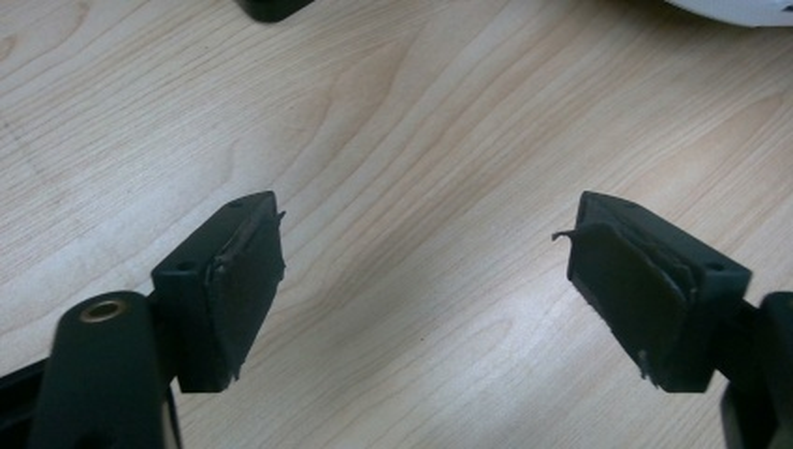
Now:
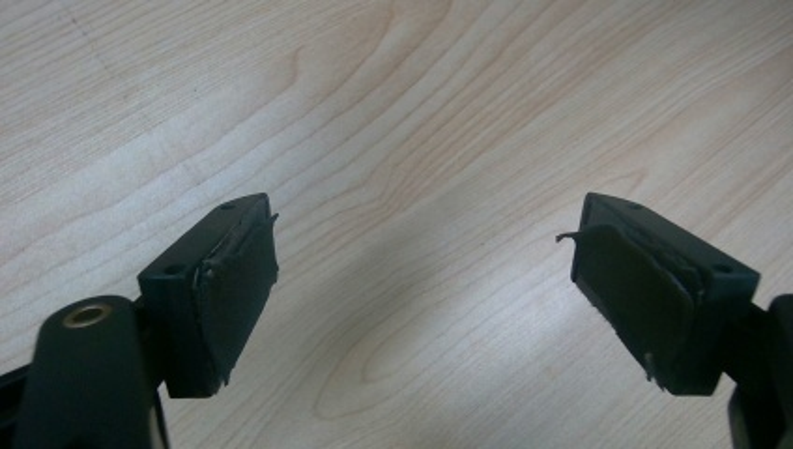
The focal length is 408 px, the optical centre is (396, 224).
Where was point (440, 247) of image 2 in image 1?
[379, 345]
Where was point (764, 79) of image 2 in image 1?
[714, 147]
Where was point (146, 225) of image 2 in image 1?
hidden
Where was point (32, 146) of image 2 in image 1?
out of view
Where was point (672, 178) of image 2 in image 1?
hidden
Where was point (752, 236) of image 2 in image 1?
hidden
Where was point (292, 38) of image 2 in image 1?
[228, 131]
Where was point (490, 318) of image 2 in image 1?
[431, 418]
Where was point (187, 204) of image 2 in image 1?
hidden
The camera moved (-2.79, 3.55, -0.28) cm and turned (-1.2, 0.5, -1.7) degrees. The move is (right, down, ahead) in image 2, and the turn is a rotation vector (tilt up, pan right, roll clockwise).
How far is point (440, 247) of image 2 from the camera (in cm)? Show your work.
In image 1: (379, 345)
Lens distortion: small
Without the rotation = (379, 345) rotated by (1.2, -0.5, 1.7) degrees = (372, 335)
Parallax in y = 335 − 247 = 88 px
Pixels from centre = 335 − 224 = 111 px
Depth = (focal length × move down − pixels from centre × move ahead) ÷ parallax = (408 × 3.55 − 111 × (-0.28)) ÷ 88 = (1448.4 − (-31.08)) ÷ 88 = 1479.48 ÷ 88 = 16.8 cm
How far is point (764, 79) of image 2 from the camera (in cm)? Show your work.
In image 1: (714, 147)
Lens distortion: small
Without the rotation = (714, 147) rotated by (1.2, -0.5, 1.7) degrees = (712, 148)
Parallax in y = 148 − 79 = 69 px
Pixels from centre = 148 − 224 = -76 px
Depth = (focal length × move down − pixels from centre × move ahead) ÷ parallax = (408 × 3.55 − (-76) × (-0.28)) ÷ 69 = (1448.4 − 21.28) ÷ 69 = 1427.12 ÷ 69 = 20.7 cm
